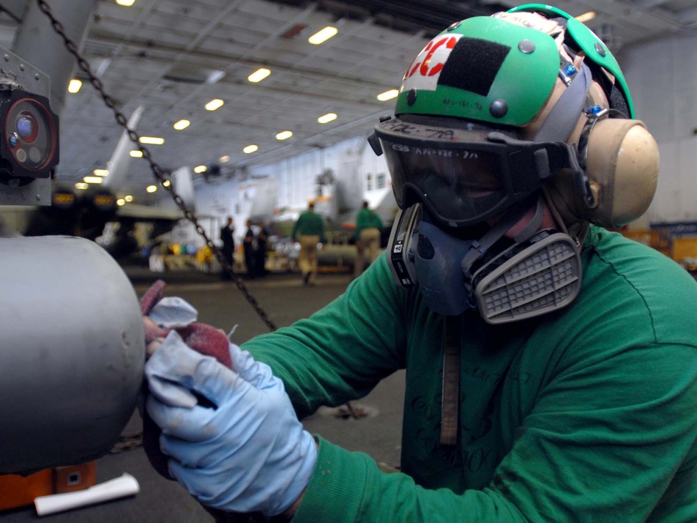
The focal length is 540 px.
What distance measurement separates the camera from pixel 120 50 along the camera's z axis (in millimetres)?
12444

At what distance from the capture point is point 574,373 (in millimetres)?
796

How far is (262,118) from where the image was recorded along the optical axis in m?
19.4

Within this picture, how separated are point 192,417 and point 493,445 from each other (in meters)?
0.58

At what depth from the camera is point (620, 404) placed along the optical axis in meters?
0.74

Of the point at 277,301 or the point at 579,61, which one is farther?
the point at 277,301

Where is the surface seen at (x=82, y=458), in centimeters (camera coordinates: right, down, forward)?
(-33, 25, 68)

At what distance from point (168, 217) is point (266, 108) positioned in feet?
16.3

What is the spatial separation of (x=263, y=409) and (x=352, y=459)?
171 mm

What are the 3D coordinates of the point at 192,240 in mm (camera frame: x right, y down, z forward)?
(-8860, -1190, 31012)

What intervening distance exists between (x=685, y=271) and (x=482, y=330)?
355 mm

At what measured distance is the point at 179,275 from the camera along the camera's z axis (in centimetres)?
1618

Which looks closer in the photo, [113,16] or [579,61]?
[579,61]

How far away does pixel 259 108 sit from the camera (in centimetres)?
1797

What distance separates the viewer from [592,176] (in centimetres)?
89

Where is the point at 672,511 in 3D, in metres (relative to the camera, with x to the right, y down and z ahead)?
(0.55, 0.43, 0.93)

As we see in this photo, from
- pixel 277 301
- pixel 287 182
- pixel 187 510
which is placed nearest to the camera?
pixel 187 510

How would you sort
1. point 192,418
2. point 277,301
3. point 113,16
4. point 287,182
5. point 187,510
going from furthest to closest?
point 287,182
point 113,16
point 277,301
point 187,510
point 192,418

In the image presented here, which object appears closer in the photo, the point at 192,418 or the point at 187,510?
the point at 192,418

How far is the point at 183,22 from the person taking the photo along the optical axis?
11.2 m

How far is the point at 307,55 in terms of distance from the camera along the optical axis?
13282 millimetres

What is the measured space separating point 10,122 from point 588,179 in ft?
4.06

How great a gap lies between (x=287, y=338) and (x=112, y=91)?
16582 mm
